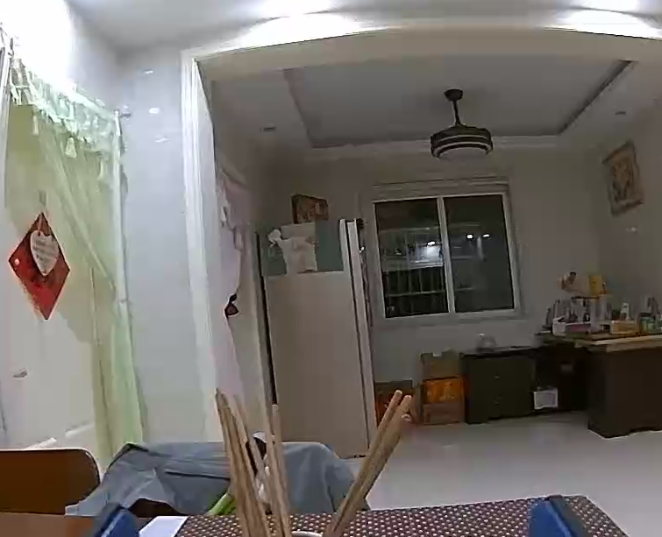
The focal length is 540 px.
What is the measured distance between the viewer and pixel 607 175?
13.699 ft

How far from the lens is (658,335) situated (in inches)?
124.48

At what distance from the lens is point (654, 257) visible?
3.47 meters

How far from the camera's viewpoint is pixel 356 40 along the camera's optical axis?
2463 mm

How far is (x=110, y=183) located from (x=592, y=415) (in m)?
3.30

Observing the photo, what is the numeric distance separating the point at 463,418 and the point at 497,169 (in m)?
2.21

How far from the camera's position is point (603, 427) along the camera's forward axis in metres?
3.20

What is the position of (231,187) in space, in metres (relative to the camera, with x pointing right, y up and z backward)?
(-0.597, 0.497, -3.233)

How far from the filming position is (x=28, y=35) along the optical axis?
1.64m

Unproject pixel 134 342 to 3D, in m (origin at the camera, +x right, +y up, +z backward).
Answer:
(-0.896, -0.319, -2.352)

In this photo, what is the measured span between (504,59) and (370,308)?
96.02 inches

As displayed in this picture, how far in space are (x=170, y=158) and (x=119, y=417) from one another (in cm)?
119.6

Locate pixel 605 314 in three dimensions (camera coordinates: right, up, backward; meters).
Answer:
(2.269, -0.307, -4.095)

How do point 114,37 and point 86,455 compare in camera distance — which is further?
point 114,37

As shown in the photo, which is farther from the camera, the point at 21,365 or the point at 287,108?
the point at 287,108

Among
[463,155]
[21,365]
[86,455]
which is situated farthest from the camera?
[463,155]

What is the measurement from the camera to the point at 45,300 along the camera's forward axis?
6.077 feet

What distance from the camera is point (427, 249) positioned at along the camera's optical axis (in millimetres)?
4724

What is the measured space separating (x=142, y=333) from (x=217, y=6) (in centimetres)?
154.2

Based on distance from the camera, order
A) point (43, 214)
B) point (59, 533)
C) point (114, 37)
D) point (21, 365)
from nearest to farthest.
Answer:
point (59, 533)
point (21, 365)
point (43, 214)
point (114, 37)

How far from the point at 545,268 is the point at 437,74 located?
2.05 m

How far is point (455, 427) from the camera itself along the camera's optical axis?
4079mm

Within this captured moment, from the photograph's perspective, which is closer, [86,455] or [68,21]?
[86,455]
